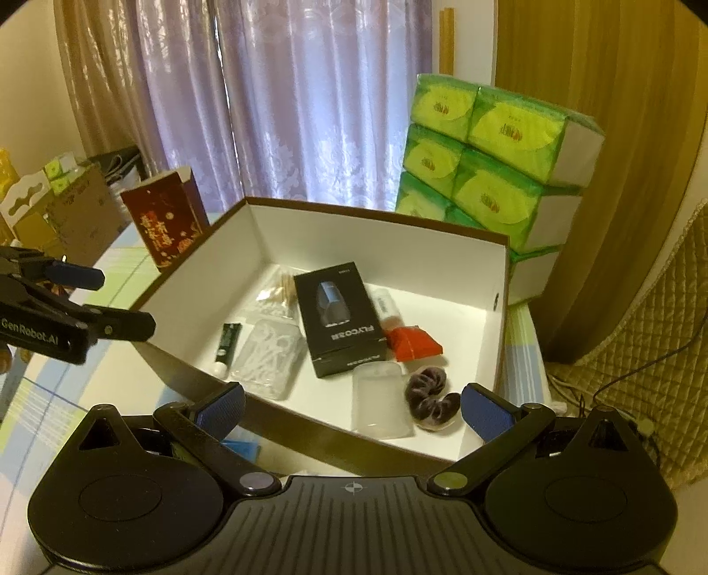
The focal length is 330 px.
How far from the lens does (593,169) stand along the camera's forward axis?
28.6 cm

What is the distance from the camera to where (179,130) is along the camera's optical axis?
123.3cm

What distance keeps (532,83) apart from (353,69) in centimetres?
92.0

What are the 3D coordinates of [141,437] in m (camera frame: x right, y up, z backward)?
(-0.060, -0.037, -0.075)

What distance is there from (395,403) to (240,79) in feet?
4.52

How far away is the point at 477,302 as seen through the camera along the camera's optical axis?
0.40 metres

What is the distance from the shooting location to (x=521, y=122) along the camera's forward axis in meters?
0.28

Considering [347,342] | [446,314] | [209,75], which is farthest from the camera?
[209,75]

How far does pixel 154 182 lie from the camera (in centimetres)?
38.3

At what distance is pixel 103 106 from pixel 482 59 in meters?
1.83

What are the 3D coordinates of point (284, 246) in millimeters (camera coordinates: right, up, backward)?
(-99, 85, -460)

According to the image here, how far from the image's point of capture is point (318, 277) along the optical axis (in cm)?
40.0

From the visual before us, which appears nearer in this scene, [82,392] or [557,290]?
[82,392]

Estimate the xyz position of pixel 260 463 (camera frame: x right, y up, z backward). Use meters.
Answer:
(-0.092, -0.156, -0.292)

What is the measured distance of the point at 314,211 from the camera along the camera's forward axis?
394 mm

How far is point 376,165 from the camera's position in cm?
133.0

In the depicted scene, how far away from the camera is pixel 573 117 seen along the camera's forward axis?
0.23 metres

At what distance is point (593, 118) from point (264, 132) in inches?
49.23

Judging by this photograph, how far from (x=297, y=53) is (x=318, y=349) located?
1.26m

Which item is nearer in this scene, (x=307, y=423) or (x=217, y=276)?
(x=307, y=423)

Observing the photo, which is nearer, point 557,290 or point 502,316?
point 502,316

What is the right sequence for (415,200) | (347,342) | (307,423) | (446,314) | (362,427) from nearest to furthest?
1. (307,423)
2. (362,427)
3. (347,342)
4. (446,314)
5. (415,200)

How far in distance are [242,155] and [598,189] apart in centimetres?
134.4
